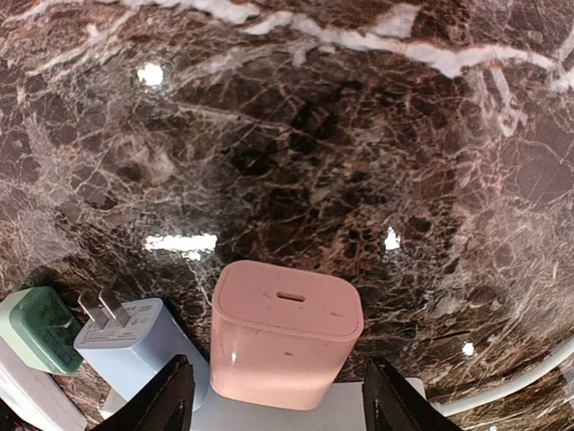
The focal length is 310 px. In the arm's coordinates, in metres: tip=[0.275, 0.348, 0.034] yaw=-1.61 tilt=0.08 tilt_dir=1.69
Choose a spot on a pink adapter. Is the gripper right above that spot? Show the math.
Pink adapter: pixel (288, 325)
Where the gripper would land: (279, 372)
Error right in the image ≈ 0.003 m
Error up in the image ≈ 0.028 m
Image right, in the arm's axes = (cos(yaw), sin(yaw)) = (cos(-1.61), sin(-1.61)) = (-0.039, -0.999)
Image up, in the arm's axes = (-sin(yaw), cos(yaw)) = (0.999, -0.039)
Move = error right × image right + error up × image up = 0.003 × (-0.039, -0.999) + 0.028 × (0.999, -0.039) = (0.028, -0.004) m
Goal = tip + move = (0.275, 0.348) + (0.028, -0.004) = (0.303, 0.344) m
Length of the move = √(0.028² + (-0.004)²) = 0.028 m
Lined up (within 0.02 m)? 0.028 ≥ 0.02, so no
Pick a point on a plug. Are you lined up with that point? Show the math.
Plug: pixel (130, 338)
Where the gripper would land: (279, 372)
Error right in the image ≈ -0.050 m
Error up in the image ≈ 0.011 m
Image right, in the arm's axes = (cos(yaw), sin(yaw)) = (cos(-1.61), sin(-1.61)) = (-0.039, -0.999)
Image up, in the arm's axes = (-sin(yaw), cos(yaw)) = (0.999, -0.039)
Move = error right × image right + error up × image up = -0.050 × (-0.039, -0.999) + 0.011 × (0.999, -0.039) = (0.013, 0.050) m
Goal = tip + move = (0.275, 0.348) + (0.013, 0.050) = (0.288, 0.398) m
Length of the move = √(0.013² + 0.050²) = 0.052 m
Lined up (within 0.02 m)? 0.052 ≥ 0.02, so no
